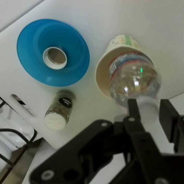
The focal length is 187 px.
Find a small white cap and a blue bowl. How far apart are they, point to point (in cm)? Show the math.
Small white cap: at (59, 67), depth: about 36.2 cm
Blue bowl: at (27, 55), depth: about 32.9 cm
Offset in the image plane: about 5.0 cm
Depth offset = 36.2 - 32.9 = 3.3 cm
Total distance = sqrt(offset in the image plane^2 + depth offset^2) = sqrt(5.0^2 + 3.3^2) = 6.0 cm
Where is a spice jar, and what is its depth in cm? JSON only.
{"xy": [62, 102], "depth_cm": 36.1}
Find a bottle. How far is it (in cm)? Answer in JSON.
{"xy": [135, 80], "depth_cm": 20.3}
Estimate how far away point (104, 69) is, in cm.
26.0
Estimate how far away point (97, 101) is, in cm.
41.7
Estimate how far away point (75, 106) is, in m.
0.427
